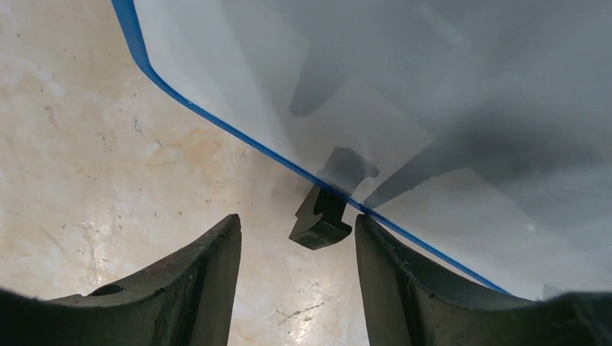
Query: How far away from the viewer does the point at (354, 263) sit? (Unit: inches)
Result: The point at (354, 263) sits about 7.3 in away.
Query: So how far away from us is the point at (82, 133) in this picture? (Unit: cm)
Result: The depth is 16.1 cm.
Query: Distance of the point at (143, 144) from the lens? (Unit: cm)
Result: I'd say 16.2 cm.
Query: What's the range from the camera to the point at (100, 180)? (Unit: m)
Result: Roughly 0.171 m.
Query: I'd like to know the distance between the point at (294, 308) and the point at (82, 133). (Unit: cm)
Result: Approximately 14.2 cm.
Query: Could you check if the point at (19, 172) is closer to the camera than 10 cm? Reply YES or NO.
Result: NO
